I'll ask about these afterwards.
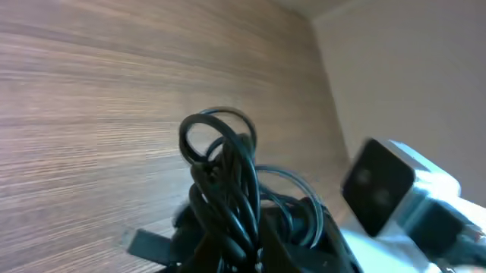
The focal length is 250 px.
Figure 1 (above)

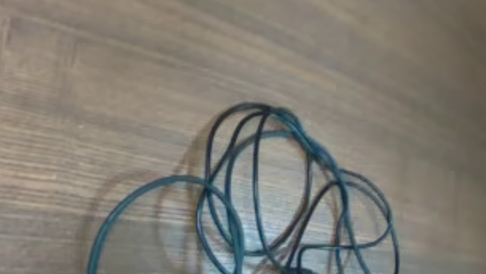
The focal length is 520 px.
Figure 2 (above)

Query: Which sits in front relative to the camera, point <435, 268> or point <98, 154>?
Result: point <98, 154>
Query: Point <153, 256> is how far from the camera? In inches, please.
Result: 12.5 inches
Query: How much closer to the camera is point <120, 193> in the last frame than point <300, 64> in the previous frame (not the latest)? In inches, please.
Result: 15.5 inches
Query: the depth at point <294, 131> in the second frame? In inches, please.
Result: 16.3 inches
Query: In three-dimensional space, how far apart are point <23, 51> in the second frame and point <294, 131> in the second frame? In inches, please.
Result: 8.2 inches
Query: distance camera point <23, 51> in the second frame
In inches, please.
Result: 11.3 inches
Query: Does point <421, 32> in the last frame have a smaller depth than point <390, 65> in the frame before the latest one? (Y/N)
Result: Y
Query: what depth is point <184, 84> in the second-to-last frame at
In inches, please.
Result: 15.8 inches
